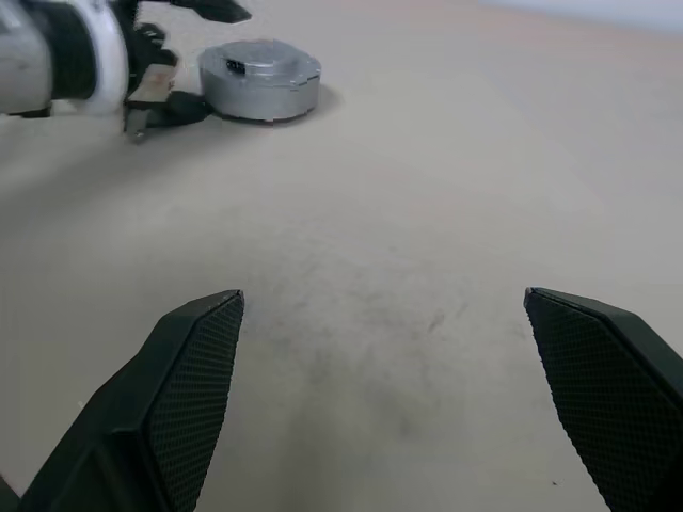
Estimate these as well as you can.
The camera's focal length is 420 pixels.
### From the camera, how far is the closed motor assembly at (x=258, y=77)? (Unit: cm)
28.9 centimetres

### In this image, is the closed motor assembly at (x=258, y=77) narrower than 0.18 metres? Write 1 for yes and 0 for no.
1

